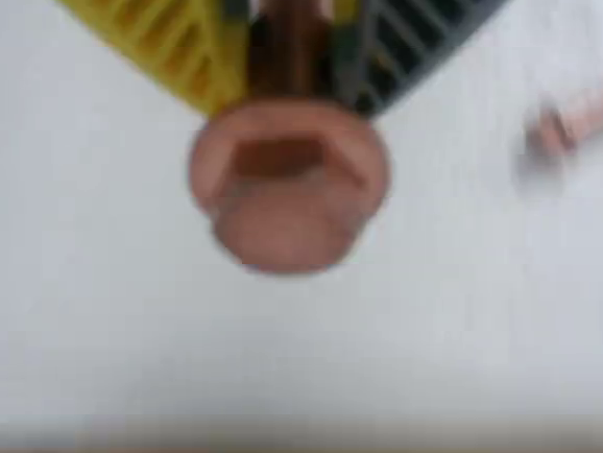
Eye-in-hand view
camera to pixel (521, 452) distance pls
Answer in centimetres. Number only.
28.7
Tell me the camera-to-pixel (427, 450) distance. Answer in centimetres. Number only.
29.3
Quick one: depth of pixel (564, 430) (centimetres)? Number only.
28.8
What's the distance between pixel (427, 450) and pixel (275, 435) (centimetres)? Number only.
9.6
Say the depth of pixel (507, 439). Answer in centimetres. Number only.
29.0
